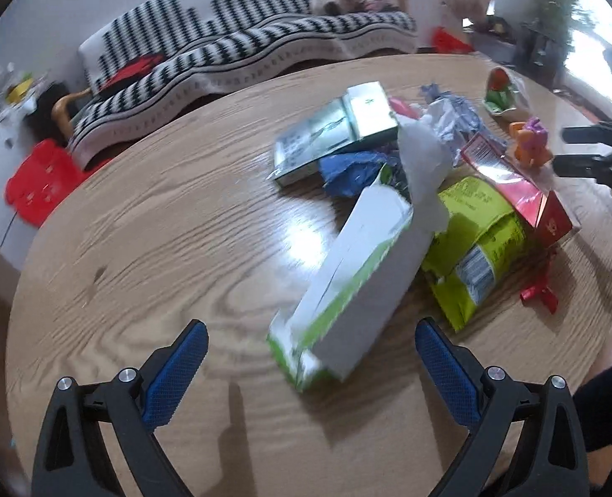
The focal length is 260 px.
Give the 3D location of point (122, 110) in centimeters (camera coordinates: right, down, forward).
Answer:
(-68.0, -51.2, 67.2)

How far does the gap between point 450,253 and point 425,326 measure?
42mm

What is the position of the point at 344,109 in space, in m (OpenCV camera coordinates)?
(0.028, -0.105, 0.172)

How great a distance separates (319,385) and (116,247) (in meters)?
0.234

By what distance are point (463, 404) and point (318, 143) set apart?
179 millimetres

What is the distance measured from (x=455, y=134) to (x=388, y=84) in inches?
7.49

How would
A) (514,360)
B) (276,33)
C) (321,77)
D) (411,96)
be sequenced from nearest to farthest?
(514,360) < (411,96) < (321,77) < (276,33)

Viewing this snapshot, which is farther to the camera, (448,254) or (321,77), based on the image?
(321,77)

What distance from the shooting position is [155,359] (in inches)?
2.99

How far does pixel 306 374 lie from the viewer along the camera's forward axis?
100 mm

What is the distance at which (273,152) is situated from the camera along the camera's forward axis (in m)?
0.247

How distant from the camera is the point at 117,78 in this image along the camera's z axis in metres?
0.727

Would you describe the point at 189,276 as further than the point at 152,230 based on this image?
No

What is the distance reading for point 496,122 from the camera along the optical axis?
0.237m

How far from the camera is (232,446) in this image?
108 mm

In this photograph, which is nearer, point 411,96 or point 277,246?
point 277,246

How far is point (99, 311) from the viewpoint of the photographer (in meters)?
0.173

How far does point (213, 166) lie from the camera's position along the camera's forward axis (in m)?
0.254

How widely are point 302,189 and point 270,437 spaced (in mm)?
179

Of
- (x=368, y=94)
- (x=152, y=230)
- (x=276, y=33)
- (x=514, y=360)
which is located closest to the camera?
(x=514, y=360)

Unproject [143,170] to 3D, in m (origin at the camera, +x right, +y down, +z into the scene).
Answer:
(-0.222, -0.107, 0.291)

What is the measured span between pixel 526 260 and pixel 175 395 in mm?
221

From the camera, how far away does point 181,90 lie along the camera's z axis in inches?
28.23
